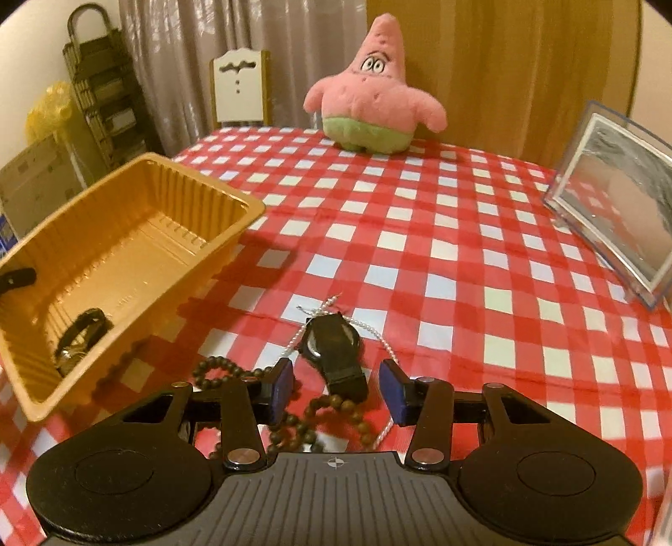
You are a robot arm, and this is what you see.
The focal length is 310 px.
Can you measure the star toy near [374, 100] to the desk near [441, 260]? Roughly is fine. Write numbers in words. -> Eleven inches
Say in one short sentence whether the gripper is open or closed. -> The gripper is open.
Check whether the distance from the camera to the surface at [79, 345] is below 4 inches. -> No
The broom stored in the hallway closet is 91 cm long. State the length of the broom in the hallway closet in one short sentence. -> The broom is 91 cm long.
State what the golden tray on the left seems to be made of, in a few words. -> Shiny molded plastic
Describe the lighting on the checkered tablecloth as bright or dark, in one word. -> Bright
